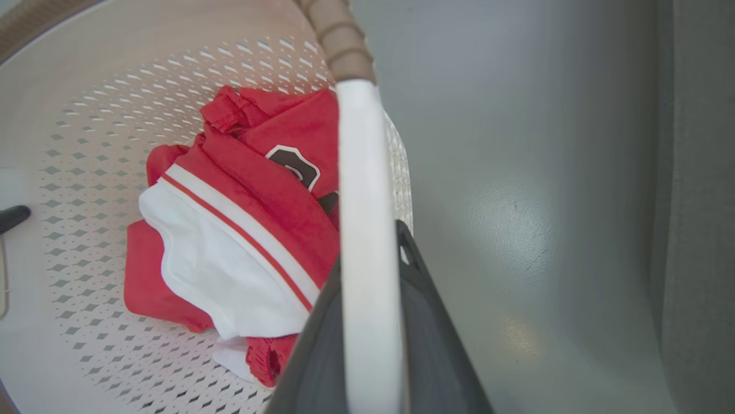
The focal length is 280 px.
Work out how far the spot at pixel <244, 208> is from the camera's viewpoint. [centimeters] Roughly 16.3 cm from the viewpoint.
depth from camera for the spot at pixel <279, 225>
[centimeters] It's roughly 16.4 cm from the lens.
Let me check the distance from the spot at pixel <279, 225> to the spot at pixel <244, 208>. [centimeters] About 2.2 cm, straight-line.
